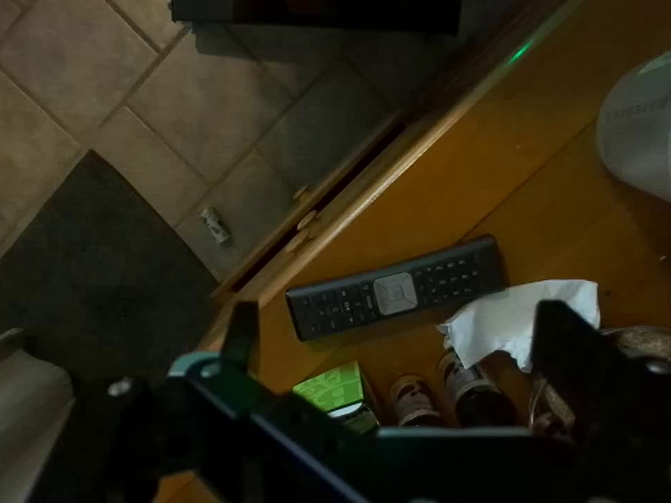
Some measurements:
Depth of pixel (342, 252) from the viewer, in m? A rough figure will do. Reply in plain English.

Close to 0.47 metres.

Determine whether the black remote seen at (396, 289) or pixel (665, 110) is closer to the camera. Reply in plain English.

Looks like pixel (665, 110).

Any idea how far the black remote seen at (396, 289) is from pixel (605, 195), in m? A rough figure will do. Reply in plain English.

Roughly 0.19 metres.

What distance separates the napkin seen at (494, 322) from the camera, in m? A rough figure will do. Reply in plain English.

0.47 metres.

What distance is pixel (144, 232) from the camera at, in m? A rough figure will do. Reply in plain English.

I'd say 1.31 metres.

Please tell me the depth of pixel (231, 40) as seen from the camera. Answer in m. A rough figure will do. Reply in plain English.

Depth: 1.17 metres.

